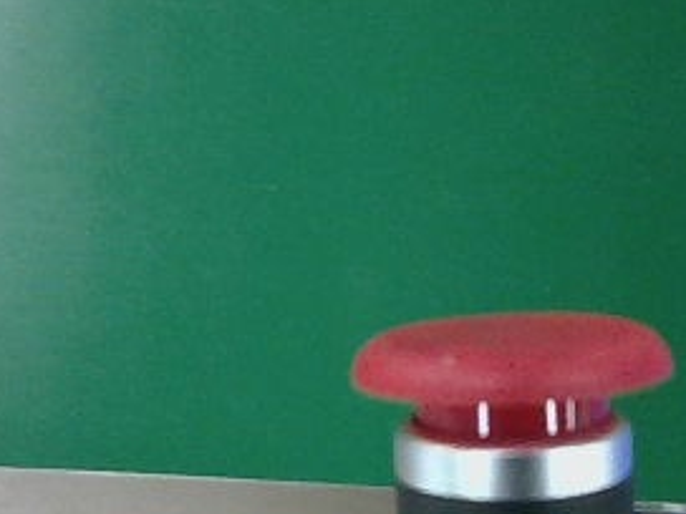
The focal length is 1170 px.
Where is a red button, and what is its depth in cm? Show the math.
Location: (493, 379)
Endpoints: (359, 389), (671, 367)
Span in pixels = sqrt((671 - 359)^2 + (389 - 367)^2) = 313 px
Real span ≈ 4.0 cm
Depth = focal length * real span / span in pixels = 1170 * 4.0 / 313 = 15.0 cm
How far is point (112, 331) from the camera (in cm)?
32.3
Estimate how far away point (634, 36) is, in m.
0.310
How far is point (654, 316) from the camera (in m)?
0.323
